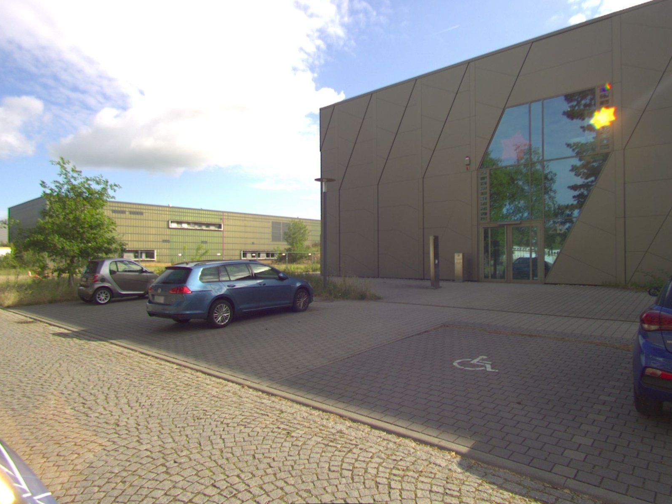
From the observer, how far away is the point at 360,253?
22978 mm

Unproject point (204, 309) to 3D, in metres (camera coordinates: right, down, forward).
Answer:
(-2.80, 1.19, 9.02)

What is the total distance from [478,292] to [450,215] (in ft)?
18.5

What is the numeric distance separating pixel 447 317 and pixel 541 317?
6.71ft

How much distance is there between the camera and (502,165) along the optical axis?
709 inches

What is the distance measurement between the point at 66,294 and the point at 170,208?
6200 centimetres

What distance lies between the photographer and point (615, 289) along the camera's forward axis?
1403 centimetres

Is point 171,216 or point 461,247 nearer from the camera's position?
point 461,247

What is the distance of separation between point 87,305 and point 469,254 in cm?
1530

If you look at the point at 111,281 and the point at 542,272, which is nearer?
the point at 111,281

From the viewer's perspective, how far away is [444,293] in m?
14.7

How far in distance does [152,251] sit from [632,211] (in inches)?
2769

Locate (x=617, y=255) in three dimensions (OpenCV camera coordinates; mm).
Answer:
(10276, 119, 15167)

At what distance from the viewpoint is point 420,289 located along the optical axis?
1620cm

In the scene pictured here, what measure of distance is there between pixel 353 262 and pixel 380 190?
13.6 ft

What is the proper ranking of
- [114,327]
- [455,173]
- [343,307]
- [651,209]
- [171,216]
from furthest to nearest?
1. [171,216]
2. [455,173]
3. [651,209]
4. [343,307]
5. [114,327]

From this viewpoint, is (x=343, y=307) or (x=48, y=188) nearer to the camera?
(x=343, y=307)

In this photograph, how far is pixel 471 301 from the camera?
12.6m

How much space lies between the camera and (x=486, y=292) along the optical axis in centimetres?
1459

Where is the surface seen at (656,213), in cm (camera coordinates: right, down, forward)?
(1116, -128, 1443)

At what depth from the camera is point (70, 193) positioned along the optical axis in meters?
17.4

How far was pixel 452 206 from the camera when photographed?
19474mm

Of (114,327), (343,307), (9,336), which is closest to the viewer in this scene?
(9,336)
